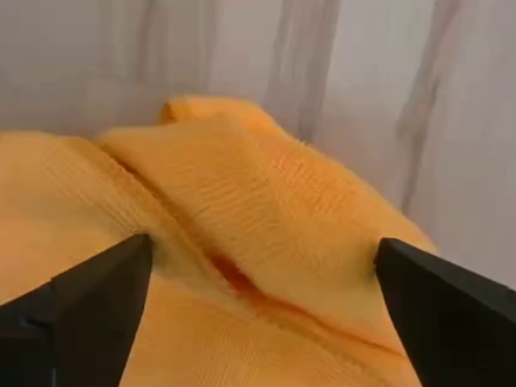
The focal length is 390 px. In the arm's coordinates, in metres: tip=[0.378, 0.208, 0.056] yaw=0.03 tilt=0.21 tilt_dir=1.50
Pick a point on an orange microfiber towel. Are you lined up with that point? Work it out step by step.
Orange microfiber towel: at (266, 324)
Going straight down, the gripper lands at: (269, 250)
Gap right in the image ≈ -0.001 m
Gap up in the image ≈ -0.022 m
Image right, in the arm's axes = (cos(yaw), sin(yaw)) = (cos(0.03), sin(0.03)) = (1.000, 0.030)
Image up, in the arm's axes = (-sin(yaw), cos(yaw)) = (-0.030, 1.000)
Move = gap right × image right + gap up × image up = -0.001 × (1.000, 0.030) + (-0.022) × (-0.030, 1.000) = (0.000, -0.022) m
Goal = tip + move = (0.378, 0.208) + (0.000, -0.022) = (0.378, 0.186) m
Length of the move = √(0.000² + (-0.022)²) = 0.022 m
Lined up (within 0.02 m)? 0.022 ≥ 0.02, so no
